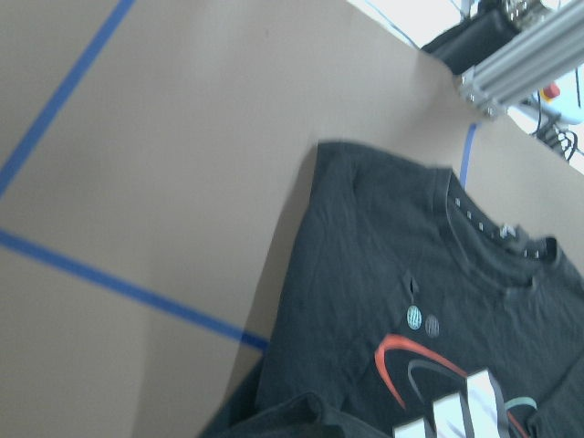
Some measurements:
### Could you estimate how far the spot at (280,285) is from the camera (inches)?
Approx. 14.4 in

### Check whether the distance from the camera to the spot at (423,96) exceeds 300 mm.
Yep

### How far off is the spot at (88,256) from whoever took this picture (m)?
Approx. 0.304 m

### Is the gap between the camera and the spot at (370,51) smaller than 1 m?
Yep

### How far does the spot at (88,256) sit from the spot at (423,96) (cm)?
Approx. 41.6 cm

